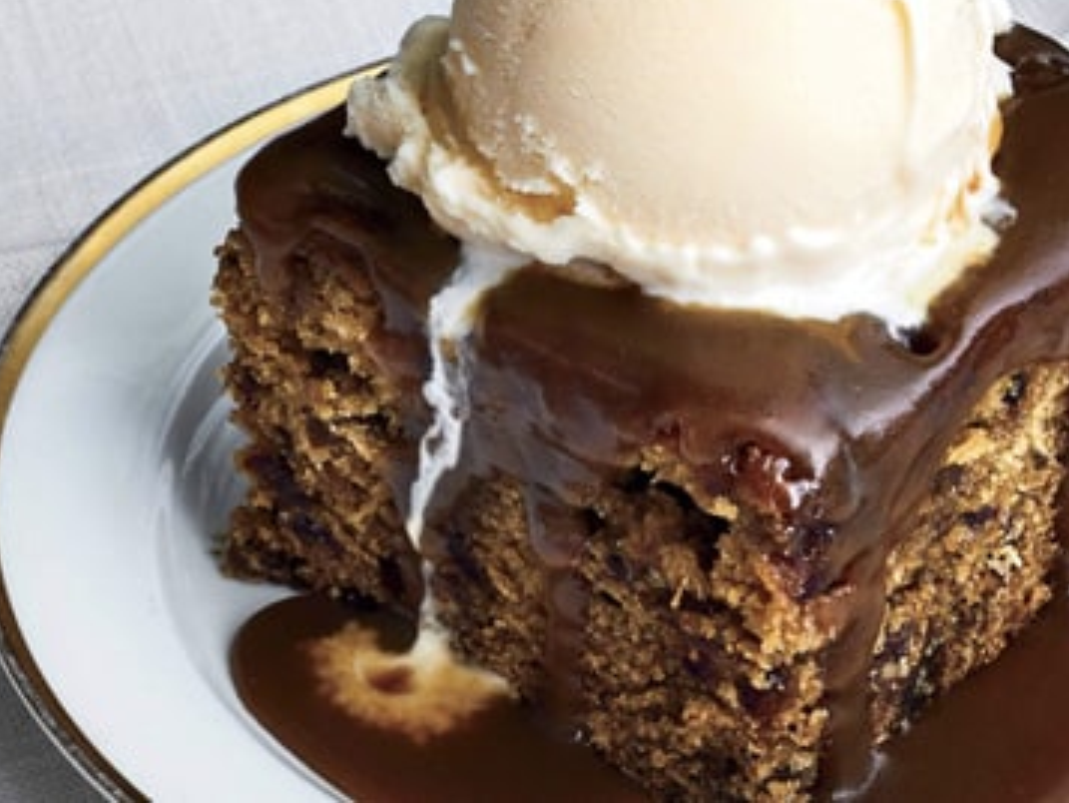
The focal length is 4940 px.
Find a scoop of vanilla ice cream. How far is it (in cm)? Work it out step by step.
Location: (711, 76)
Edges: (411, 34), (998, 112)
Size in pixels = √((998 − 411)² + (112 − 34)²) = 592 px
Real size ≈ 5.9 cm
Depth = focal length × real size ÷ size in pixels = 4940 × 5.9 ÷ 592 = 49.2 cm
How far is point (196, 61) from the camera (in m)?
0.602
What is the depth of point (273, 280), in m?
0.506
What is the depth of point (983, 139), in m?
0.501
